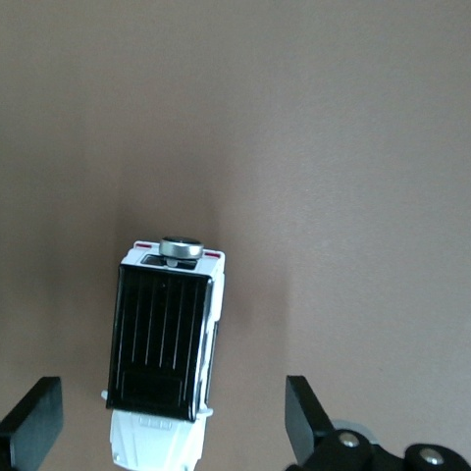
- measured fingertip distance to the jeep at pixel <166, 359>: 1 cm
